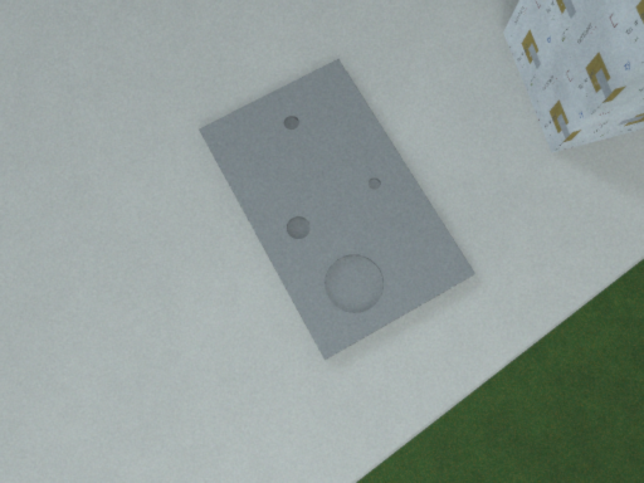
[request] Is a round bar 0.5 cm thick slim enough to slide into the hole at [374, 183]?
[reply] yes
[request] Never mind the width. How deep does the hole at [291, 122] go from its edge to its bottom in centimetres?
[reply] 0.4
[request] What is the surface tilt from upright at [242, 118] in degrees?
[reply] 90
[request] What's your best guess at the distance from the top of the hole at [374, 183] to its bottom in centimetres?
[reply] 0.4
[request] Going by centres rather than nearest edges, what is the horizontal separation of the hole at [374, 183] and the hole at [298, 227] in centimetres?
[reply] 6.5
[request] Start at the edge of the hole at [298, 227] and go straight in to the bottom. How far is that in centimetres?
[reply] 0.5
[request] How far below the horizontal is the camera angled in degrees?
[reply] 76
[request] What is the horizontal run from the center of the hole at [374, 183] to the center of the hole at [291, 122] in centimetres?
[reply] 7.9
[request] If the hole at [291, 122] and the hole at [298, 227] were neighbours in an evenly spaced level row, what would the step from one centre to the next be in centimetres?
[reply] 8.3
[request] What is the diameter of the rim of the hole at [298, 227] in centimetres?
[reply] 1.7
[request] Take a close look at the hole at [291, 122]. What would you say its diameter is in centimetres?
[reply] 1.2
